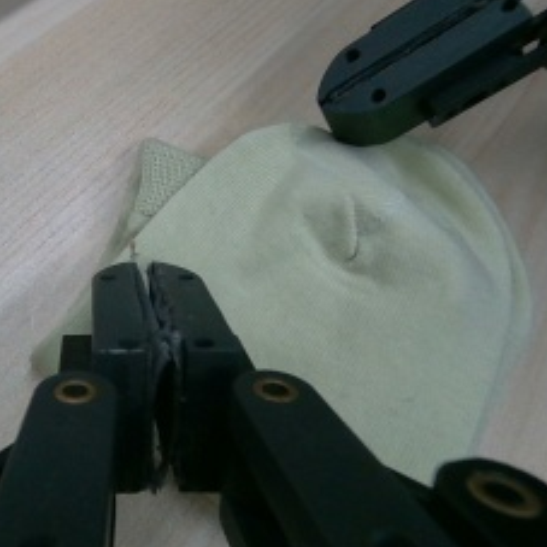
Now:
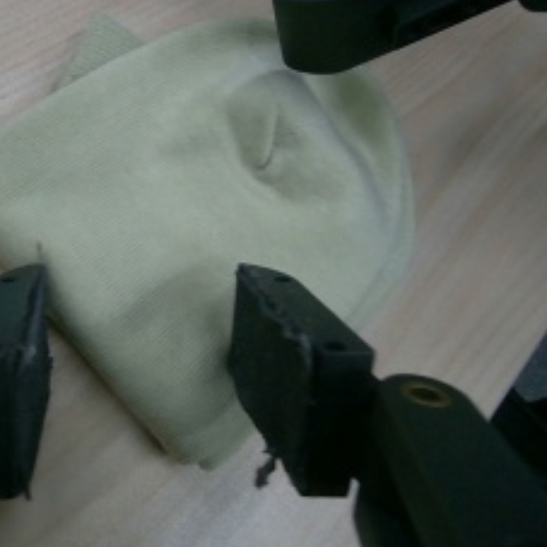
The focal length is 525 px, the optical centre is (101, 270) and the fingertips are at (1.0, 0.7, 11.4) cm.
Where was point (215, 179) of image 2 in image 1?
[307, 283]
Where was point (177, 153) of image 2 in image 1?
[261, 265]
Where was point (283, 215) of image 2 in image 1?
[389, 304]
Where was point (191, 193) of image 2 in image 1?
[286, 304]
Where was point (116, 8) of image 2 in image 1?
[162, 110]
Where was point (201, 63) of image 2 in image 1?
[261, 171]
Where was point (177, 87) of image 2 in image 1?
[245, 201]
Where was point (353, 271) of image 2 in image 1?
[478, 345]
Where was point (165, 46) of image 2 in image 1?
[221, 165]
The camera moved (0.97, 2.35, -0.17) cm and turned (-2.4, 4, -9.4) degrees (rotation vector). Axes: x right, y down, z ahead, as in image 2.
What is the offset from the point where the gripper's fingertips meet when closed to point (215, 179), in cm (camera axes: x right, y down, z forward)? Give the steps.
Same point in image 1: (307, 283)
Lens distortion: small
With the camera's turn undone = (307, 283) rotated by (2.4, -4, 9.4) degrees = (263, 291)
Shift in y = 291 − 179 = 112 px
Pixels from centre = 291 − 270 = 21 px
Depth = (focal length × move down − pixels from centre × move ahead) ÷ shift = (525 × 2.35 − 21 × (-0.17)) ÷ 112 = (1233.75 − (-3.57)) ÷ 112 = 1237.32 ÷ 112 = 11.0 cm
Right of the camera = (x − centre x) × depth ÷ focal length = (215 − 101) × 11.0 ÷ 525 = 2.4 cm
Down from the camera = (y − centre y) × depth ÷ focal length = (179 − 270) × 11.0 ÷ 525 = -1.9 cm
From the fingertips = (right, down, depth) − fingertips = (2.4, -1.9, 11.0) − (1.0, 0.7, 11.4) = (1.4, -2.6, -0.4) cm
Between the fingers? no
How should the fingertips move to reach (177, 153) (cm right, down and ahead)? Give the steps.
Same point in image 1: (261, 265)
Lens distortion: small
With the camera's turn undone = (261, 265) rotated by (2.4, -4, 9.4) degrees = (222, 266)
Shift in y = 266 − 153 = 113 px
Pixels from centre = 266 − 270 = -4 px
Depth = (focal length × move down − pixels from centre × move ahead) ÷ shift = (525 × 2.35 − (-4) × (-0.17)) ÷ 113 = (1233.75 − 0.68) ÷ 113 = 1233.07 ÷ 113 = 10.9 cm
Right of the camera = (x − centre x) × depth ÷ focal length = (177 − 101) × 10.9 ÷ 525 = 1.6 cm
Down from the camera = (y − centre y) × depth ÷ focal length = (153 − 270) × 10.9 ÷ 525 = -2.4 cm
From the fingertips = (right, down, depth) − fingertips = (1.6, -2.4, 10.9) − (1.0, 0.7, 11.4) = (0.6, -3.1, -0.5) cm
Between the fingers? no
